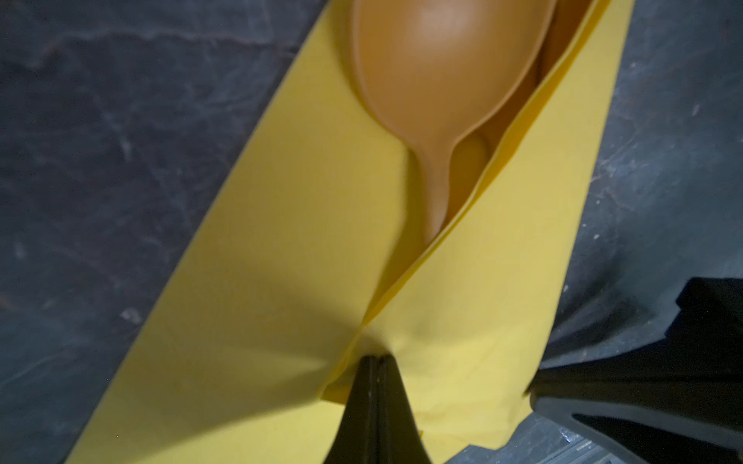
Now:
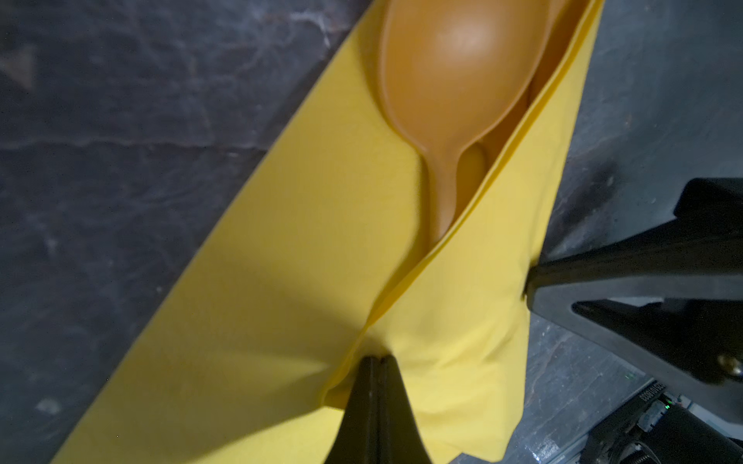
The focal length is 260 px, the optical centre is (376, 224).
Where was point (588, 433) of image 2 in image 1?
hidden
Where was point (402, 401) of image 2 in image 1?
on the gripper
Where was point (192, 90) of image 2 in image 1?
out of view
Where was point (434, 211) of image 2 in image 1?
moved
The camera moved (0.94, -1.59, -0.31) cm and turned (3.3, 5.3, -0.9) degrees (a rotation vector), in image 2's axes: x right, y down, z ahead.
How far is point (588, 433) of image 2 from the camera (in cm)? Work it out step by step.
Same point in image 1: hidden, so can't triangulate
Depth ≈ 25.1 cm
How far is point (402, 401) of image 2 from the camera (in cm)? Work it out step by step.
Same point in image 1: it moves with the camera, so can't triangulate
Depth ≈ 7.2 cm
